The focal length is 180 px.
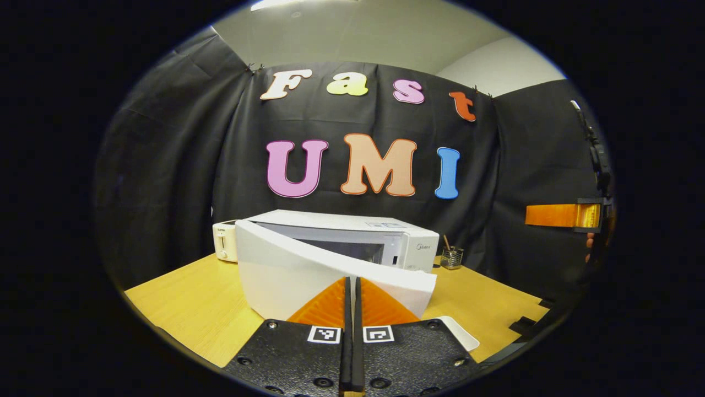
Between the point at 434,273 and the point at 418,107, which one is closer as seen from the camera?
the point at 434,273

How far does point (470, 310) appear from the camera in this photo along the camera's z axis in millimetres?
296

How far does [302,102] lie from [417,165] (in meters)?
0.685

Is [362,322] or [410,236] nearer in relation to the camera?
[362,322]

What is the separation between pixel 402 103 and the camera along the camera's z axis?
30.27 inches

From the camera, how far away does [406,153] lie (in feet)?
2.440

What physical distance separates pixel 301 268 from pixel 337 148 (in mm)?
660

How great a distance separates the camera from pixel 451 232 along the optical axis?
773 millimetres

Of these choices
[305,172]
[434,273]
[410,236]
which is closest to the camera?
[410,236]

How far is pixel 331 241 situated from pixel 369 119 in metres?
0.685

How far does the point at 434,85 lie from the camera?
0.771 meters

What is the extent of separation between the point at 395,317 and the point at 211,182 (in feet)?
3.156

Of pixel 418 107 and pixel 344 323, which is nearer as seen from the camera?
pixel 344 323

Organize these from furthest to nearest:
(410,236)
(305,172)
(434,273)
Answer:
(305,172)
(434,273)
(410,236)

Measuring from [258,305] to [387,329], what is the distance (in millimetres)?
286

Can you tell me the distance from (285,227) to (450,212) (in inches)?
30.47

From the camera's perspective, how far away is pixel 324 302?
101 mm

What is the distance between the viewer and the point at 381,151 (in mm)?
742

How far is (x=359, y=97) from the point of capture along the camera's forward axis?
0.761 metres

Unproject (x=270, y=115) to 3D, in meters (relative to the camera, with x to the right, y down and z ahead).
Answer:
(-0.429, -0.514, 0.752)

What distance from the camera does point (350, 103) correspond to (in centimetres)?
75.5

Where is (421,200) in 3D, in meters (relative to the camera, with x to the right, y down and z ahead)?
(0.322, -0.004, 0.766)

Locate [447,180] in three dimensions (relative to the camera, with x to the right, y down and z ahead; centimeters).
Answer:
(46.8, -11.8, 76.7)
